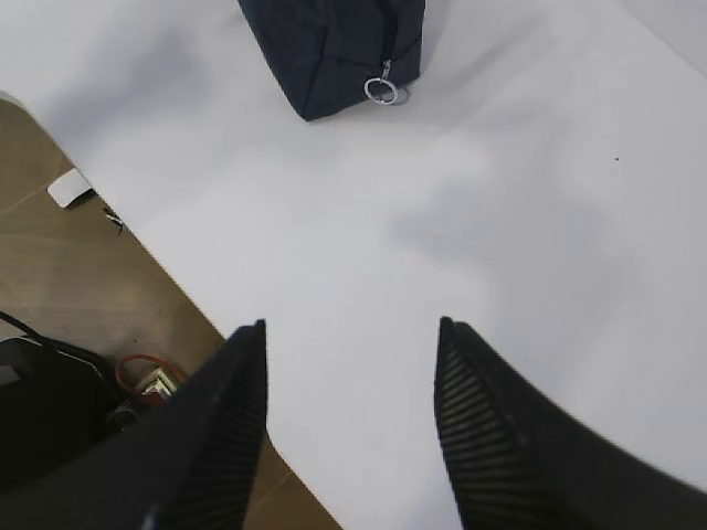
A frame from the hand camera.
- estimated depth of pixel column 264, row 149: 50.5 centimeters.
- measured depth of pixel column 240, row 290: 45.5 centimeters.
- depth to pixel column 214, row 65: 52.6 centimeters.
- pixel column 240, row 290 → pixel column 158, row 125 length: 17.3 centimeters.
